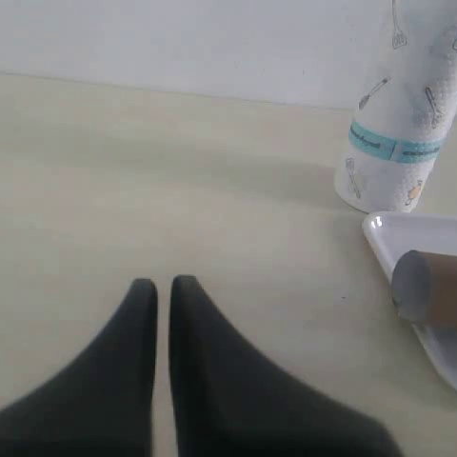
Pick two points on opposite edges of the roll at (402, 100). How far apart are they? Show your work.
True size ≈ 7.1 cm
Endpoints: (370, 90), (453, 118)
Apparent size = √((453 − 370)² + (118 − 90)²) = 88 px
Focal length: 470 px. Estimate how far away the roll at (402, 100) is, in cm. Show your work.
Distance = focal length × true size ÷ apparent size = 470 × 7.1 ÷ 88 = 37.9 cm
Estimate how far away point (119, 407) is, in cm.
6.0
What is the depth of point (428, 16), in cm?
35.4
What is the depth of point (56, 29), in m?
0.602
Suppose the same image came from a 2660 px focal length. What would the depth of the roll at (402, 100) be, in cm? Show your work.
Distance = focal length × true size ÷ apparent size = 2660 × 7.1 ÷ 88 = 214.6 cm
